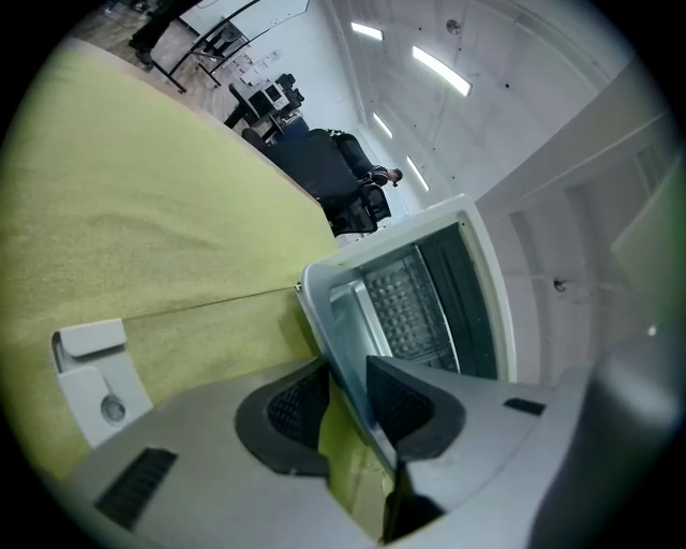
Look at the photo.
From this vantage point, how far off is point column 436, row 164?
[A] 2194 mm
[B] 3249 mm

B

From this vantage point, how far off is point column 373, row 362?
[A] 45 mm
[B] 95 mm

B

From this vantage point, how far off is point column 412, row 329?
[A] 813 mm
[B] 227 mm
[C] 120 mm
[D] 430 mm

D

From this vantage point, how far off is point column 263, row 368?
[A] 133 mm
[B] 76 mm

A

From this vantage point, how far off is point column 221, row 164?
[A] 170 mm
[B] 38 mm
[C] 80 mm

A

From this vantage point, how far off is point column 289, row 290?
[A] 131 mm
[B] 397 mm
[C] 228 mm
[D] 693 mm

C

